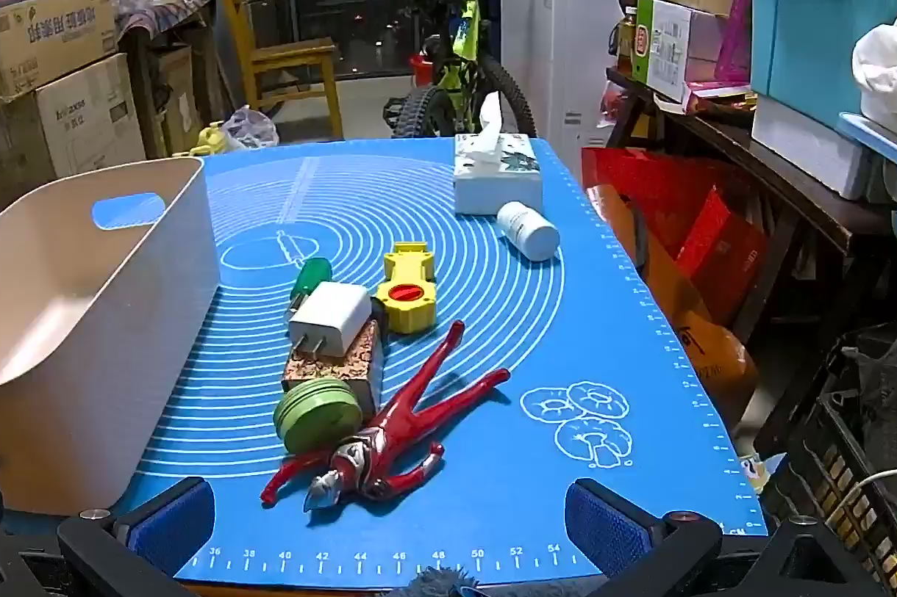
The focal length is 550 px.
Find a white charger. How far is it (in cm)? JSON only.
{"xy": [326, 327], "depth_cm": 32.2}
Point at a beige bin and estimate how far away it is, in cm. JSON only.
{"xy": [11, 316], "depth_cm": 40.3}
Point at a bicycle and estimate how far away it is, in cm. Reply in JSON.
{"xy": [444, 108], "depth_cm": 98.6}
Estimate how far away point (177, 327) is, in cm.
36.1
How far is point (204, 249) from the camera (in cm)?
41.4
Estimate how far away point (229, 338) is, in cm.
41.8
